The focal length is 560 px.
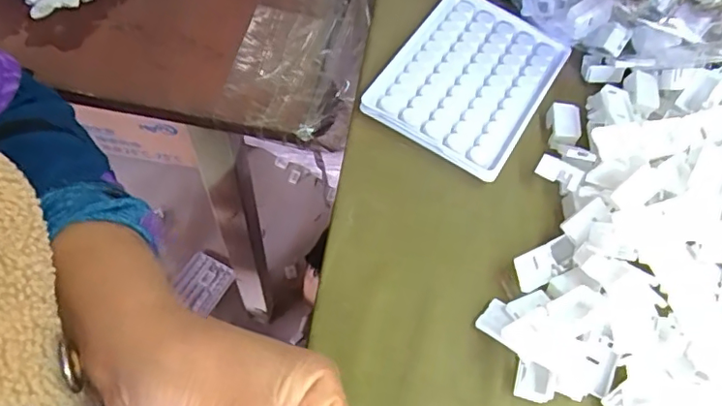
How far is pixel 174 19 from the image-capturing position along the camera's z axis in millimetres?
428

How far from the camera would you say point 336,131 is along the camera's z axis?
403mm

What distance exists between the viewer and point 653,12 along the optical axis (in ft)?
1.12

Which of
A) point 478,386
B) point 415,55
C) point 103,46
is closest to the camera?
point 478,386

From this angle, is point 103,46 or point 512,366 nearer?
point 512,366

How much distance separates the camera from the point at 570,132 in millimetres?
348

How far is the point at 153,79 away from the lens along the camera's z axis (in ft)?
1.33

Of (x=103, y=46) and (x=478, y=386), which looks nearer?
(x=478, y=386)

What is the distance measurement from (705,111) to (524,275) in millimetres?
151

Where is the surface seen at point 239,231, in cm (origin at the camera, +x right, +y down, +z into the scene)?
(-14.8, 3.5, 69.6)

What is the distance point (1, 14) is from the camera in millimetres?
422

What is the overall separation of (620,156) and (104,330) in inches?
10.66

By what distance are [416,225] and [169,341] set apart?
0.15 m

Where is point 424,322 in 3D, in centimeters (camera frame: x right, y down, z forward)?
(3.4, 6.3, 29.5)

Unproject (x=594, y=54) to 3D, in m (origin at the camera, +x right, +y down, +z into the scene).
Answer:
(0.158, -0.099, 0.375)

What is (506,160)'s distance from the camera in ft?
1.10

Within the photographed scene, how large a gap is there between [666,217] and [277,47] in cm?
29.2

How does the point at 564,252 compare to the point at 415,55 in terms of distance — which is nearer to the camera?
the point at 564,252

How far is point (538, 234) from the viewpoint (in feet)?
1.04

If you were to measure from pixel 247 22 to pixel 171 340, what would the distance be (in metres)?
0.29

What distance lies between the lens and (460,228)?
12.42 inches

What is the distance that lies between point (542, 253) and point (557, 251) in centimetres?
2.1

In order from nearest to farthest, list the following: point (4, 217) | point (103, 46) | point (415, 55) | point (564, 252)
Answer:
point (4, 217)
point (564, 252)
point (415, 55)
point (103, 46)
